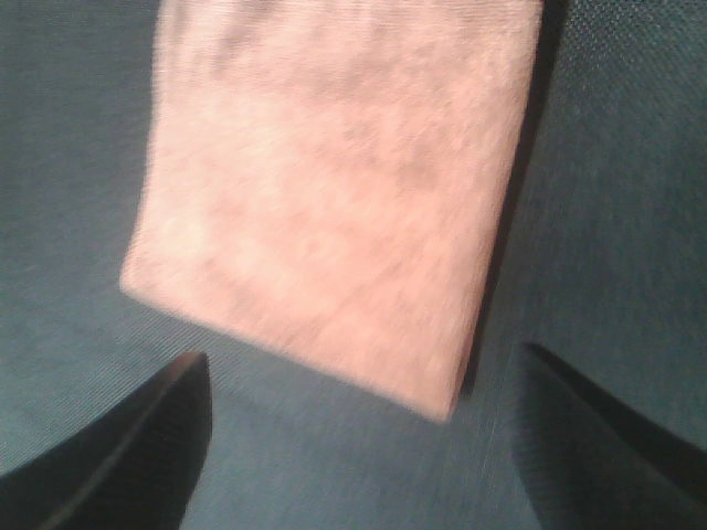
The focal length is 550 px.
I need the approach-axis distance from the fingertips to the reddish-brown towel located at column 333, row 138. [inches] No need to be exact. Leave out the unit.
5
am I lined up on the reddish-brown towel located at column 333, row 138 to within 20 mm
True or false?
false
